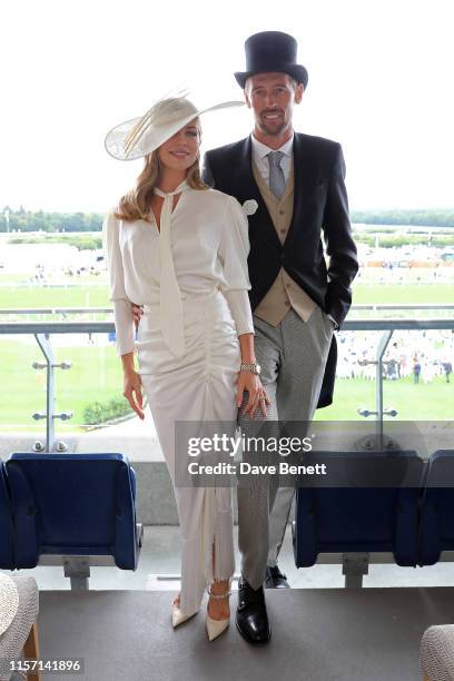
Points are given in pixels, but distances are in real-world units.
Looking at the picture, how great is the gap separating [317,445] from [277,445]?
1040mm

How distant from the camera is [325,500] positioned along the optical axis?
2.15m

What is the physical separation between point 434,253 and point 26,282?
2336 millimetres

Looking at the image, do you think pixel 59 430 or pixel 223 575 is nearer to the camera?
pixel 223 575

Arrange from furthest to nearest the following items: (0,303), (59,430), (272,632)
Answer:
(0,303), (59,430), (272,632)

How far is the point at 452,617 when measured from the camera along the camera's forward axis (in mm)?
2062

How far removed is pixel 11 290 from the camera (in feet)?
12.9

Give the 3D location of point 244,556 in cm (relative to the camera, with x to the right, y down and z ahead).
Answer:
(5, 62, 205)

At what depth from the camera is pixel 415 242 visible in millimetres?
3977

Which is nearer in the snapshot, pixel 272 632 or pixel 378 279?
pixel 272 632

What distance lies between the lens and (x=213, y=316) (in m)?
1.95

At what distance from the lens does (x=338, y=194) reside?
2.21 m

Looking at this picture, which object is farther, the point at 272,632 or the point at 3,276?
the point at 3,276

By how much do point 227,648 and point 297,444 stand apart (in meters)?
0.66

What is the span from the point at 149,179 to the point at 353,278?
0.72m

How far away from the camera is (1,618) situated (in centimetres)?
146

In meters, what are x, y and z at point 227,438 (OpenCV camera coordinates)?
(0.00, 0.28, 2.01)

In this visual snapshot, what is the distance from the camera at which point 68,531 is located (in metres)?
2.16

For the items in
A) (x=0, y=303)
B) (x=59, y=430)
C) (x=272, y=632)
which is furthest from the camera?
(x=0, y=303)

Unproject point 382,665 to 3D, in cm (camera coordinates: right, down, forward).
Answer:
(40, 84, 185)

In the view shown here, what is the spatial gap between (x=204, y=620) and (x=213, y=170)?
1344 millimetres

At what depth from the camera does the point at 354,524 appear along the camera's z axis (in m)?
2.17

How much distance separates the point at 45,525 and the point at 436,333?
175 cm
